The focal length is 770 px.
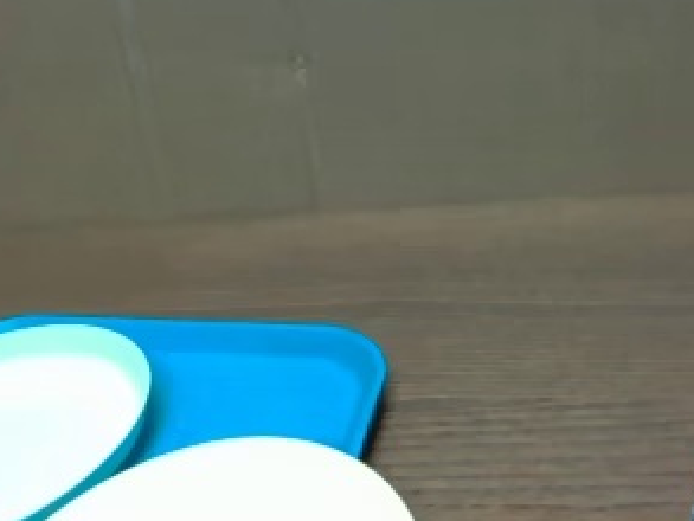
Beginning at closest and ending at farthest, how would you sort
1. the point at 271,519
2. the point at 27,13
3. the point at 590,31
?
the point at 271,519 < the point at 590,31 < the point at 27,13

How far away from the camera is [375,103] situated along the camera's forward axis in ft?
1.99

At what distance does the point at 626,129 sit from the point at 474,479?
334 mm

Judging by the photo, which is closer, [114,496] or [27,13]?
[114,496]

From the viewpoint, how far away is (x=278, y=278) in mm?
555

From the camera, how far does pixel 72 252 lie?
2.128 ft

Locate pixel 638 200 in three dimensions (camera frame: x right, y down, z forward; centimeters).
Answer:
(21.8, -4.6, 58.3)

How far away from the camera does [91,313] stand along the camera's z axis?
21.52 inches

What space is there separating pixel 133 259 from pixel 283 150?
0.15 meters

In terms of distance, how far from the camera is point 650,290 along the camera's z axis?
47.0 centimetres

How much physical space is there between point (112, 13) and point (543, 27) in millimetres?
343

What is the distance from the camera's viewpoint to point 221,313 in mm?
520

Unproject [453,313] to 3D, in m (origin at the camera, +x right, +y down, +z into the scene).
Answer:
(0.065, 0.032, 0.480)

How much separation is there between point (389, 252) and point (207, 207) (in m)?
0.20

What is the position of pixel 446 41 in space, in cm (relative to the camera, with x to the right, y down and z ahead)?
(7.4, -16.5, 57.4)

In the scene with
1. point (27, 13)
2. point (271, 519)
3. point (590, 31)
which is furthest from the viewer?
point (27, 13)

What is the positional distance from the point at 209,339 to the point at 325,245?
152mm

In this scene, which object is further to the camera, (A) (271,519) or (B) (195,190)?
(B) (195,190)

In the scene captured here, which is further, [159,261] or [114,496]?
[159,261]

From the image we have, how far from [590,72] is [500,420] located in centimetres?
29.8

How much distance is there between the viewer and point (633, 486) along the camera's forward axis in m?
0.34

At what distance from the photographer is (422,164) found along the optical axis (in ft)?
2.04

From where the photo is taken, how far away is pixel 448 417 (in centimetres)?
39.3
